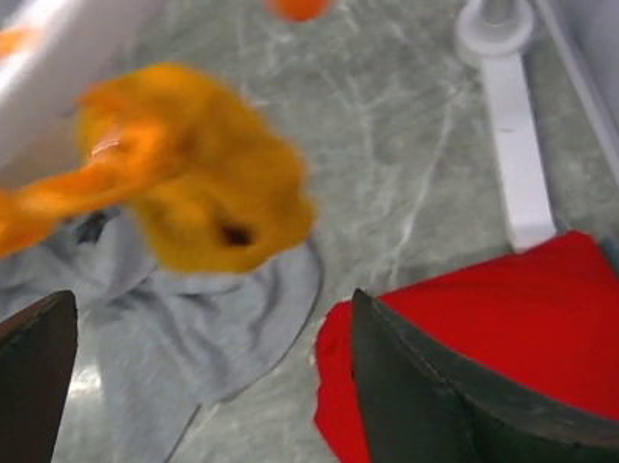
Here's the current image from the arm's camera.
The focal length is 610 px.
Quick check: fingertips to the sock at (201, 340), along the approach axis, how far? about 6.7 inches
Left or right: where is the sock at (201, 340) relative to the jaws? left
